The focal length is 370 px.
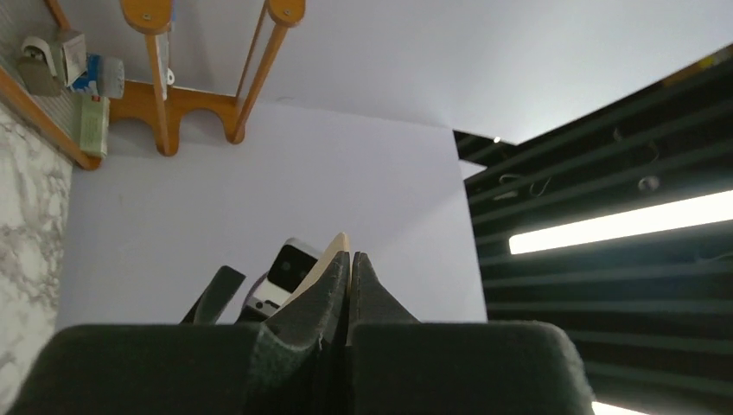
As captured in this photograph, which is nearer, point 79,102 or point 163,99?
point 163,99

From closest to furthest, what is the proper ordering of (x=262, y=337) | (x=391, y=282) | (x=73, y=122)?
(x=262, y=337), (x=73, y=122), (x=391, y=282)

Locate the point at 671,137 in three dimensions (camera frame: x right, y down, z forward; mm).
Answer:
(1339, -332, 1650)

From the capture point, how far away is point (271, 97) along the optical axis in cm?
91.2

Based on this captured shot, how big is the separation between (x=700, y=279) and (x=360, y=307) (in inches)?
82.32

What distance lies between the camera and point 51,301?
601 millimetres

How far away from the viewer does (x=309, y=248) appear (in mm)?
346

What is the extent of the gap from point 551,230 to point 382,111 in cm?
156.4

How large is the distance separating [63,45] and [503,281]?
8.406 ft

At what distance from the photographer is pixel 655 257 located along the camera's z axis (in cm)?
173.9

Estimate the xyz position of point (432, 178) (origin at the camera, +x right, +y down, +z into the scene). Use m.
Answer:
(0.178, -0.095, 1.076)

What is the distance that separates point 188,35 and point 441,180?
71.2 cm

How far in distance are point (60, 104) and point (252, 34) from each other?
0.328m

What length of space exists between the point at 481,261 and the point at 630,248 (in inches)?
39.94

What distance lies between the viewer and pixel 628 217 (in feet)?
5.921

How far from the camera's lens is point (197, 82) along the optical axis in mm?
819

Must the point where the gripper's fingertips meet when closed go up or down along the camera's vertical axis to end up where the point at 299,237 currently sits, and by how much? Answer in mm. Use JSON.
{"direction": "down", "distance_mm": 40}

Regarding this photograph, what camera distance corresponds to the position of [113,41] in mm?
651

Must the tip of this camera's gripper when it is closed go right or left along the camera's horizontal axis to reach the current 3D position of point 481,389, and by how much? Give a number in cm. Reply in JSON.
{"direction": "right", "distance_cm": 1.6}

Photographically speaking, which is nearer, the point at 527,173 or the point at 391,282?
the point at 391,282

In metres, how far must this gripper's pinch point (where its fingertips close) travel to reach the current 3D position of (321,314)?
0.065

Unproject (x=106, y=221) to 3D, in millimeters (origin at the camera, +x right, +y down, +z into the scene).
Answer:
(-510, 19, 717)

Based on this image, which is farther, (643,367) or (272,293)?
(643,367)

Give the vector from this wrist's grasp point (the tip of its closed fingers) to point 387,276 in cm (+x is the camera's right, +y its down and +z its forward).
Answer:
(5.0, 14.2, 79.0)

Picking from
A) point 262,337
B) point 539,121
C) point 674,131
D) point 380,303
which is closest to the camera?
point 262,337

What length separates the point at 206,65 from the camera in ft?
2.508

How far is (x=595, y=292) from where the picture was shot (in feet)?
6.570
